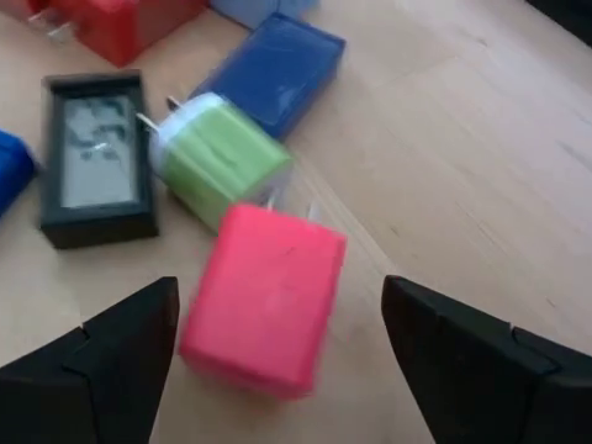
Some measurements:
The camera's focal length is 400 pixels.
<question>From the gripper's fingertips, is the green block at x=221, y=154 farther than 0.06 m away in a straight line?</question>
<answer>Nope</answer>
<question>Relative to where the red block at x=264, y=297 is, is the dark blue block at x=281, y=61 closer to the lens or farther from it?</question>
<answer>Farther</answer>
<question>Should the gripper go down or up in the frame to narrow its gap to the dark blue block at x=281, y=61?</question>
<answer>Up</answer>
